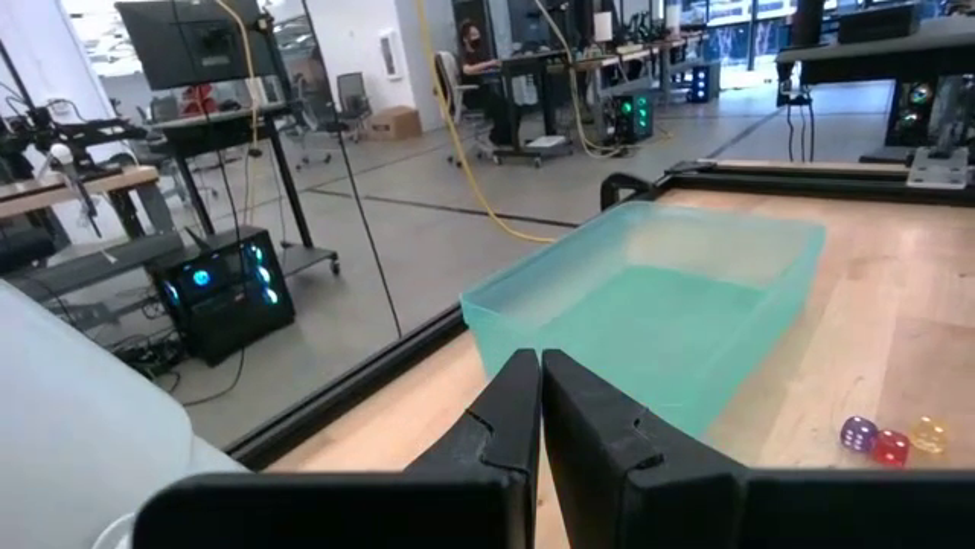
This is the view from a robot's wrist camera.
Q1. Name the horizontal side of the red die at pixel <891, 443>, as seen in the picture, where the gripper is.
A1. left

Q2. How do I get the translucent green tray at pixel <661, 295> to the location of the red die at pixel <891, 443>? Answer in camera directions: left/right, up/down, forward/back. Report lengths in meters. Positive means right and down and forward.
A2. 0.053, 0.071, -0.201

